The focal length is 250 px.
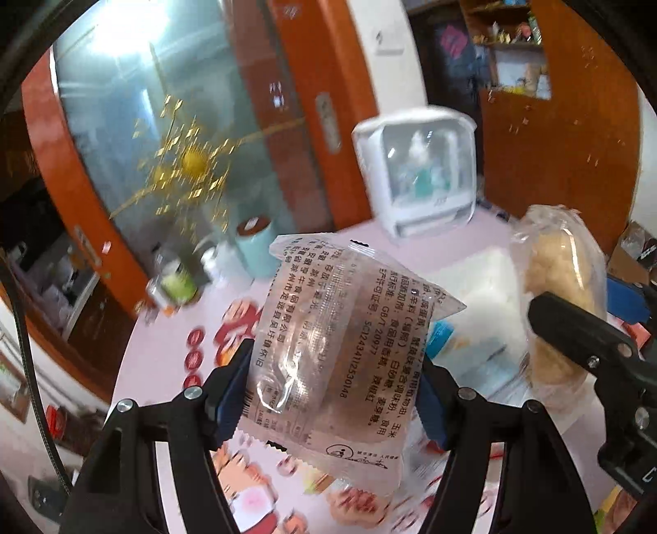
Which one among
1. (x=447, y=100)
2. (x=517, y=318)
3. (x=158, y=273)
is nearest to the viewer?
(x=517, y=318)

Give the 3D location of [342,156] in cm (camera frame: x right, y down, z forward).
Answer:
(4.1, -32.0, 61.0)

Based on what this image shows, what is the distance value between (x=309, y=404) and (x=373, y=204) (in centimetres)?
62.1

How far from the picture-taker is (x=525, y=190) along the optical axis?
4.709 ft

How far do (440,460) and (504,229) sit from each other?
581 millimetres

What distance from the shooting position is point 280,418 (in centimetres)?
8.7

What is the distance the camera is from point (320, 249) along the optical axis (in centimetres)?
10.8

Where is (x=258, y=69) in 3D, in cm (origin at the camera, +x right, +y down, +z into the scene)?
(-16.5, -50.5, 43.7)

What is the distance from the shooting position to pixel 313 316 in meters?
0.097

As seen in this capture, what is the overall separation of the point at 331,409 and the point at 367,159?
0.540 m

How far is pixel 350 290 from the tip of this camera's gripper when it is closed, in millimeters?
45

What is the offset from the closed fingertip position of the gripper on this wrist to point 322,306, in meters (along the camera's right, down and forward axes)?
(-0.001, -0.024, -0.033)

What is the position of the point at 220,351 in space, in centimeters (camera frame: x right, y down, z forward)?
(-22.5, 15.5, 48.8)

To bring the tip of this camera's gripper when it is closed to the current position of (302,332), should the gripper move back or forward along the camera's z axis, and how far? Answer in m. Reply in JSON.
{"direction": "back", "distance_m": 0.035}

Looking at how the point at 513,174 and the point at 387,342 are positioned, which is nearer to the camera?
the point at 387,342

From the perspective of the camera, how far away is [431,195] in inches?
20.55

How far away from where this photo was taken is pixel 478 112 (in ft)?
6.286

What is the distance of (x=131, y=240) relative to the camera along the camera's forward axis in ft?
1.869

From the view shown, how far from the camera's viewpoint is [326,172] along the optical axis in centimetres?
63.1

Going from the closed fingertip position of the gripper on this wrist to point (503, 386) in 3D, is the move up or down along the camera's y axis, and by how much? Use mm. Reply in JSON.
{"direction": "down", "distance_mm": 104}

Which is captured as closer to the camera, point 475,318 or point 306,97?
point 475,318

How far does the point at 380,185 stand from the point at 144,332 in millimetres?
760

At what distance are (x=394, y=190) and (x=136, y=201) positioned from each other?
66.7cm

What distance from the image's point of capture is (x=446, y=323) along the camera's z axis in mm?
381

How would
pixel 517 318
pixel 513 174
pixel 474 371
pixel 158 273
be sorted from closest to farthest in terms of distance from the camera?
pixel 474 371 → pixel 517 318 → pixel 158 273 → pixel 513 174

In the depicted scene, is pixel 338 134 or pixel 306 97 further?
pixel 338 134

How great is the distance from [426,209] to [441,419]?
533 millimetres
